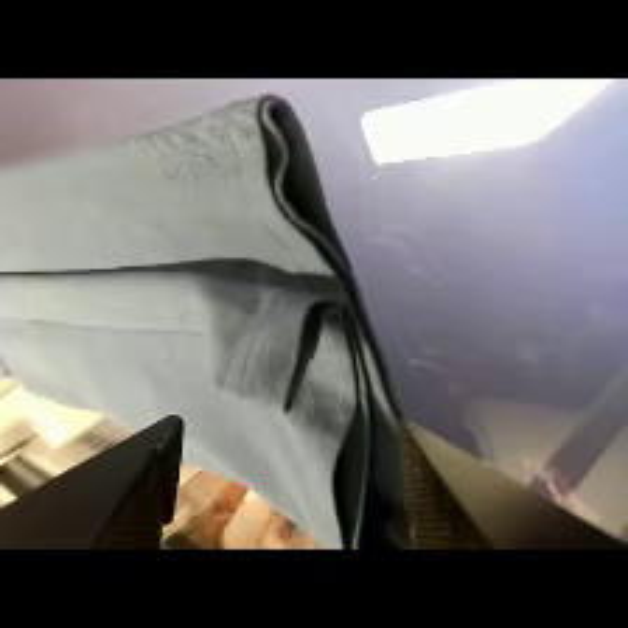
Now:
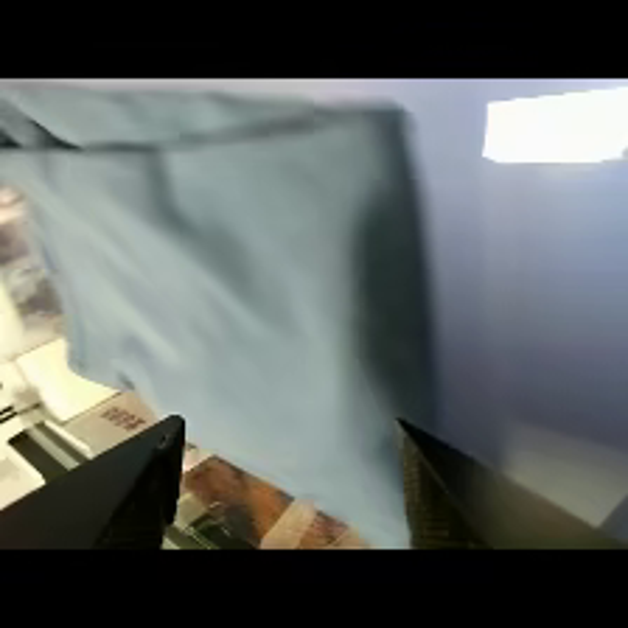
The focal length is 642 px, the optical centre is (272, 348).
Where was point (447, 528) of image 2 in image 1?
on the gripper
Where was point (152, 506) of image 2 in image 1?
on the gripper
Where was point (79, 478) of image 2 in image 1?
on the gripper
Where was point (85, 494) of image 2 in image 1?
on the gripper
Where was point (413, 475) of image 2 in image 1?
on the gripper
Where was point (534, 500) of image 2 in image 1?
on the gripper
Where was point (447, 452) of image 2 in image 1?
on the gripper
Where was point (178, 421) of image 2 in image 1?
on the gripper
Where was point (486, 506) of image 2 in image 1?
on the gripper
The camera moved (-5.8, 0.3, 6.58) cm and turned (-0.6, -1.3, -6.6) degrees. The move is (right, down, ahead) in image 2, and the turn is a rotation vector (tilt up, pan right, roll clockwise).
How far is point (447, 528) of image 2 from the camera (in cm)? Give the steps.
In image 1: it moves with the camera, so can't triangulate
Depth ≈ 15.2 cm
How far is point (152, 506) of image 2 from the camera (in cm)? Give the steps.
In image 1: it moves with the camera, so can't triangulate
Depth ≈ 16.9 cm
